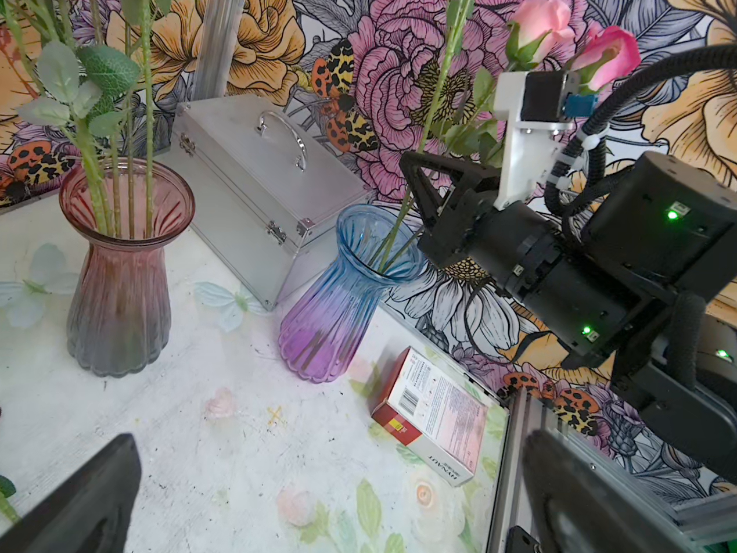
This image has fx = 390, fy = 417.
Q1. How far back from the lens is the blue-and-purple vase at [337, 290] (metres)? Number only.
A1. 0.439

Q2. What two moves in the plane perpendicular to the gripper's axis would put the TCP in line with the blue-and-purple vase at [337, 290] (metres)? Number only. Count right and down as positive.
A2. (0.001, 0.161)

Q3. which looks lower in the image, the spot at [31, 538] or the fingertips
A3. the spot at [31, 538]

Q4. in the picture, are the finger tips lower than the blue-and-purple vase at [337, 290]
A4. yes

